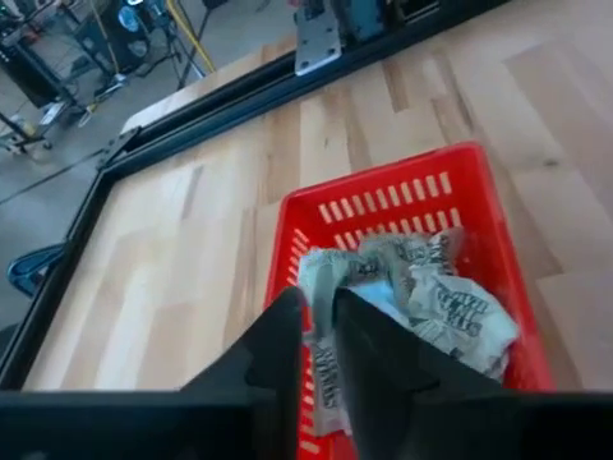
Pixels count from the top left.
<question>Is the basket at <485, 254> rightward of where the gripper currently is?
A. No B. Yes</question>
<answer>B</answer>
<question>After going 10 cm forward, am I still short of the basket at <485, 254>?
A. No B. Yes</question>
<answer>A</answer>
